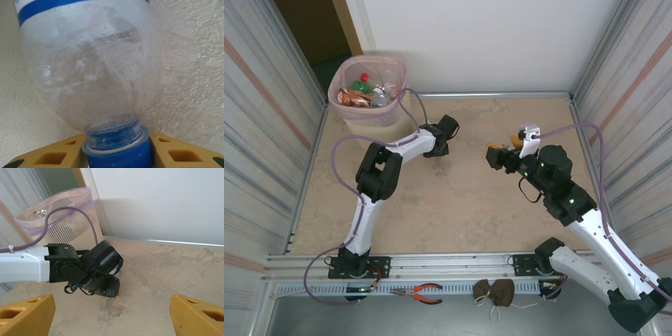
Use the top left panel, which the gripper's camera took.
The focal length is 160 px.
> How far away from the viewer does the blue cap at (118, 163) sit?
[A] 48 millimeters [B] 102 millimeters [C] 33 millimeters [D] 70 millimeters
[D]
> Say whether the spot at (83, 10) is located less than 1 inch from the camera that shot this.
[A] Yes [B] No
[B]
